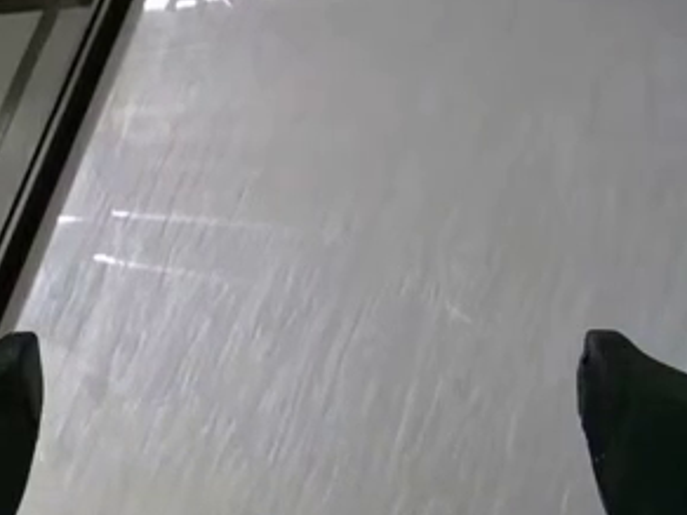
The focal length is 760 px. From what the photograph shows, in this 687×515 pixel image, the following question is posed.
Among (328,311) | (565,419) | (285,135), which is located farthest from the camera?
(285,135)

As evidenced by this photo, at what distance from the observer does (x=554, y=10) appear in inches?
17.25

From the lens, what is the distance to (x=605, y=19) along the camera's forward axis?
42.4 cm

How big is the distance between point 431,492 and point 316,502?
58 mm

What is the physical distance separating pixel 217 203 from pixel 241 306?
0.249 ft

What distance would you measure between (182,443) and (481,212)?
0.674ft

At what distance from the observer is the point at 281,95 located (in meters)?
0.494

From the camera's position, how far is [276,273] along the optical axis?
1.448 ft

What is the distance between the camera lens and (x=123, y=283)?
483mm

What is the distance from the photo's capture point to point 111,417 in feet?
1.462

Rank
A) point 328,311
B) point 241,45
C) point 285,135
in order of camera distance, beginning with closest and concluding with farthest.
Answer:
point 328,311 < point 285,135 < point 241,45

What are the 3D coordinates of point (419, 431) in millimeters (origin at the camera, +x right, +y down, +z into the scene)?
(35, 83, 375)

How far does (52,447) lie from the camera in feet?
1.490

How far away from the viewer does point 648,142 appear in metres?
0.389

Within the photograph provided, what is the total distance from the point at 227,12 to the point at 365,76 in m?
0.138

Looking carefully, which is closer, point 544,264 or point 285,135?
point 544,264

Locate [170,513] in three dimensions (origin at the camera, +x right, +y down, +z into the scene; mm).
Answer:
(-95, 139, 407)

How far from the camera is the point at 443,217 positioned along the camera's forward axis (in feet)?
1.359

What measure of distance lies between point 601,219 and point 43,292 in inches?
14.00

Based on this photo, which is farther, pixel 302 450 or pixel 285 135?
pixel 285 135

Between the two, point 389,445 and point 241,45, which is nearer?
point 389,445

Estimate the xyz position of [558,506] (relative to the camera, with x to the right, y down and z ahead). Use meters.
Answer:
(0.090, 0.106, 0.340)

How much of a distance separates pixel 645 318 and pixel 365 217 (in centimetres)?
15.1
